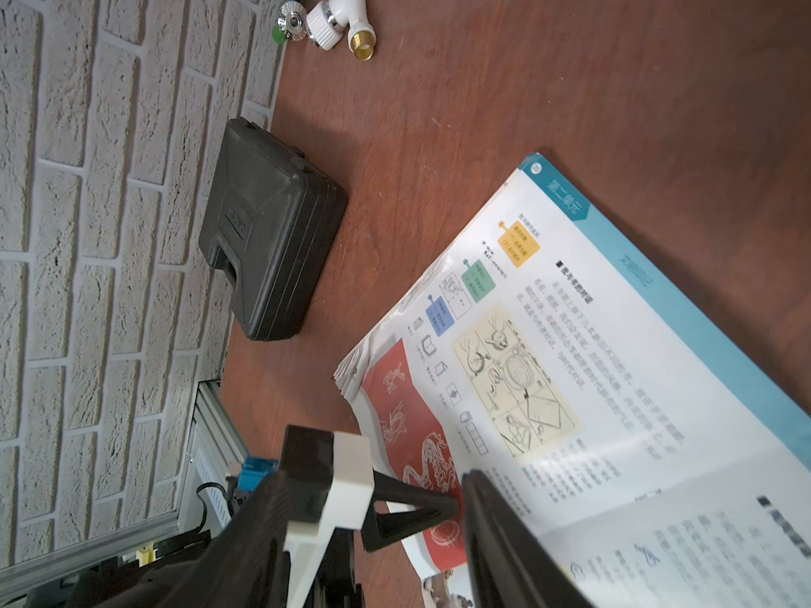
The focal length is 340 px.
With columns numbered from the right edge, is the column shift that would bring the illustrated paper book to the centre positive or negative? Positive
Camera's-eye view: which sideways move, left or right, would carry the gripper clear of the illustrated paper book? Left
